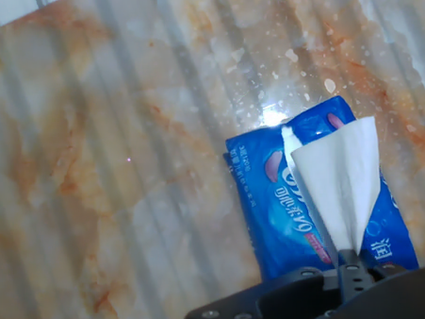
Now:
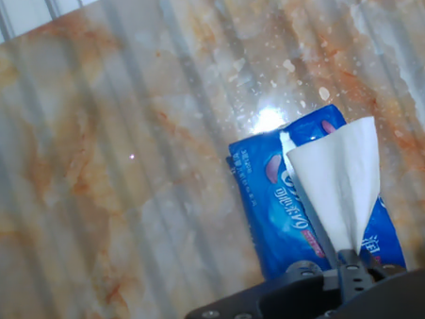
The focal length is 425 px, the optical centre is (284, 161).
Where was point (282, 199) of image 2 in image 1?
[283, 199]
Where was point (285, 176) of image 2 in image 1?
[286, 174]
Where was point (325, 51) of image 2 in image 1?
[331, 40]
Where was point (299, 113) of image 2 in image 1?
[302, 107]
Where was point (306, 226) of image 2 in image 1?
[310, 228]
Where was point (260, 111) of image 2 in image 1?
[261, 105]
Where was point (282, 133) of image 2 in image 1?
[284, 128]
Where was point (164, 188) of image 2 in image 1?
[157, 187]
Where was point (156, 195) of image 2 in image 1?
[149, 195]
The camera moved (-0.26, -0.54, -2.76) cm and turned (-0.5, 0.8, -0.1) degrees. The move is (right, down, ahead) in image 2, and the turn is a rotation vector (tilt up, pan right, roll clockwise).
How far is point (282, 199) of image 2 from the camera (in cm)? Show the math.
Same point in image 1: (283, 199)
Lens distortion: small
With the camera's turn undone = (283, 199) rotated by (0.5, -0.8, 0.1) degrees = (277, 195)
Parallax in x = 277 - 282 = -5 px, too small to triangulate
Estimated depth ~ 30.3 cm
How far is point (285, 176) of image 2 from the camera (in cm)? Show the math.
Same point in image 1: (286, 174)
Lens distortion: small
With the camera's turn undone = (286, 174) rotated by (0.5, -0.8, 0.1) degrees = (280, 170)
Parallax in y = 170 - 176 = -6 px, too small to triangulate
Estimated depth ~ 30.3 cm
